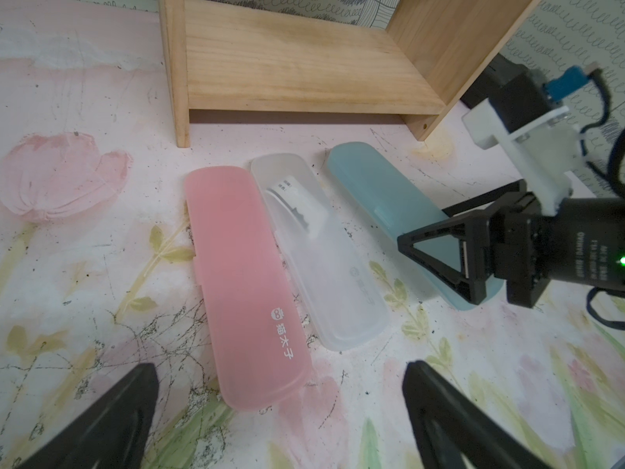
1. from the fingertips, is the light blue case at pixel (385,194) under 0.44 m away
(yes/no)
yes
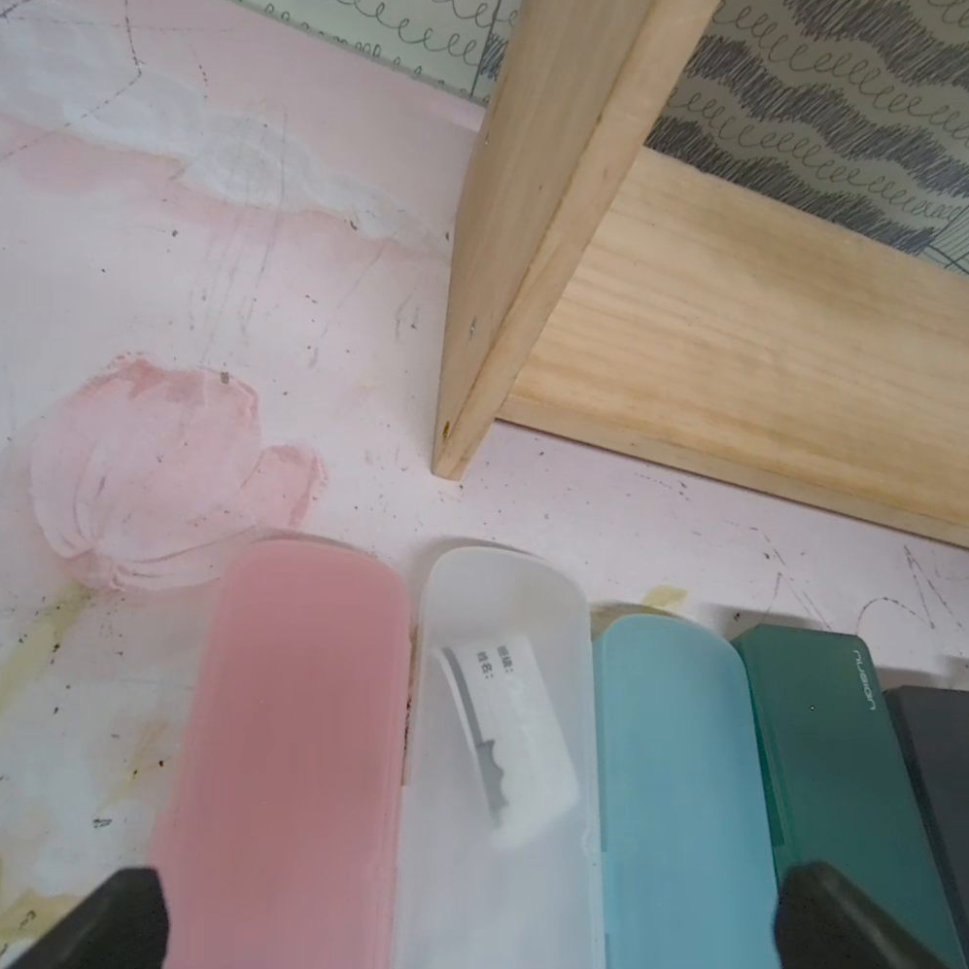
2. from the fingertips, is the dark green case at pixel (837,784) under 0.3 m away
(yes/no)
yes
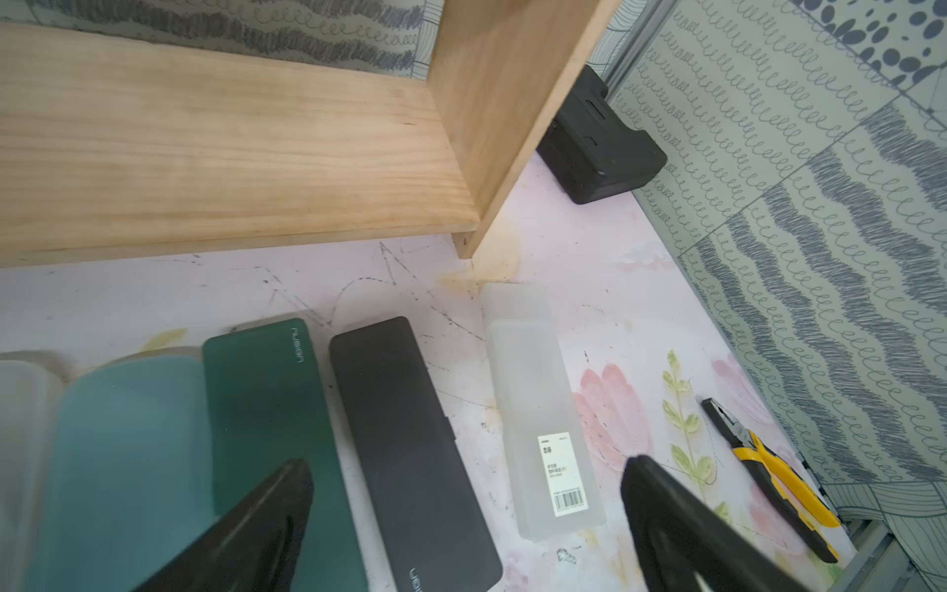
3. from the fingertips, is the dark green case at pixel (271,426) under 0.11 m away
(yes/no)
no
